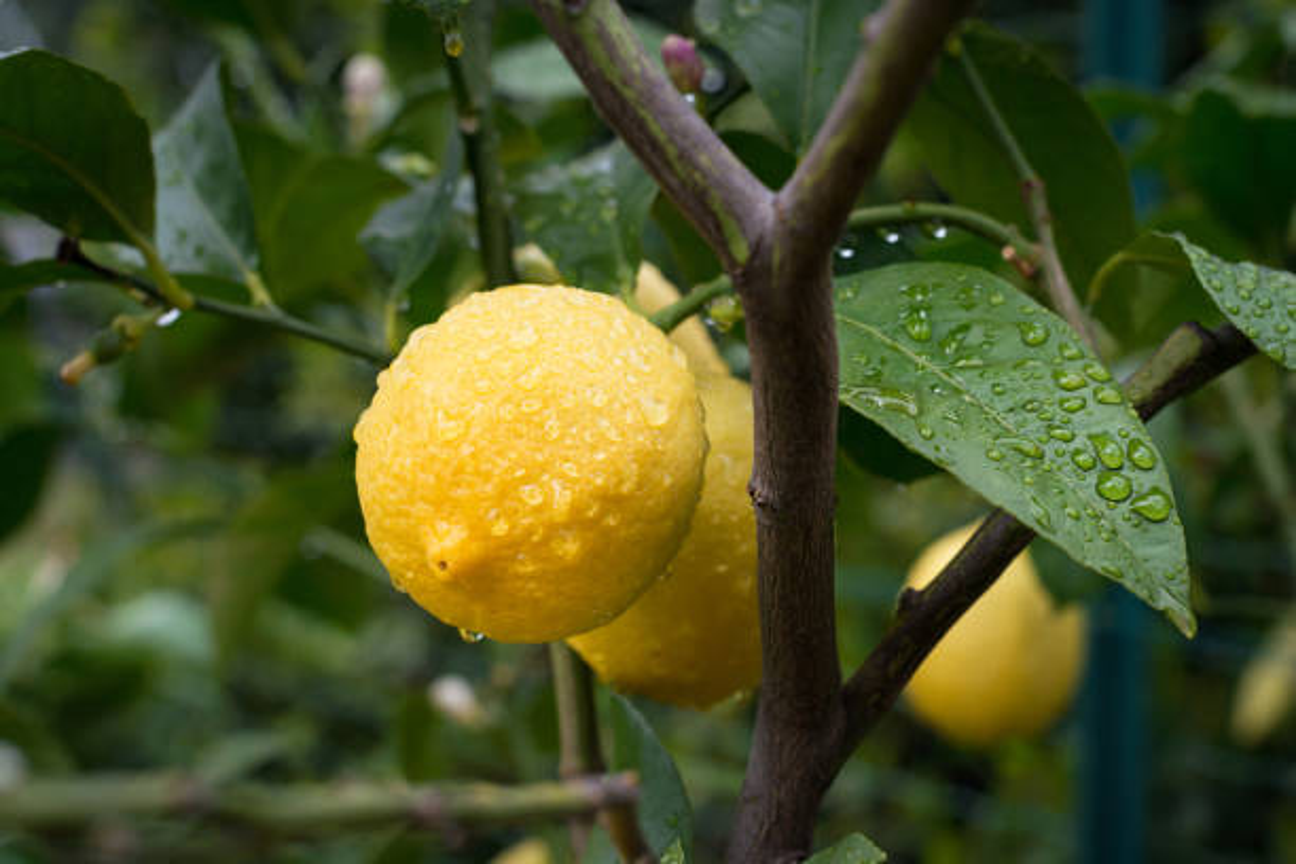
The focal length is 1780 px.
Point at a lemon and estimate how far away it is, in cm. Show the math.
Pixel: (530, 460)
Edges: (428, 608), (636, 316)
Span in the image = √((636 - 428)² + (608 - 316)²) = 359 px
True span ≈ 6.8 cm
Distance from the camera = focal length · true span / span in the image = 1780 · 6.8 / 359 = 33.7 cm
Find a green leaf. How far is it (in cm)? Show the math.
Pixel: (1015, 418)
Edges: (841, 278), (1193, 625)
Span in the image = √((1193 - 841)² + (625 - 278)²) = 494 px
True span ≈ 9.1 cm
Distance from the camera = focal length · true span / span in the image = 1780 · 9.1 / 494 = 32.8 cm
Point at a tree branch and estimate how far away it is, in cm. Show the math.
Pixel: (1013, 536)
Edges: (835, 769), (1225, 325)
Span in the image = √((1225 - 835)² + (769 - 325)²) = 591 px
True span ≈ 11.7 cm
Distance from the camera = focal length · true span / span in the image = 1780 · 11.7 / 591 = 35.2 cm
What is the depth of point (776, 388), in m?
0.291
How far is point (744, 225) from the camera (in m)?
0.282
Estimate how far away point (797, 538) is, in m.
0.313
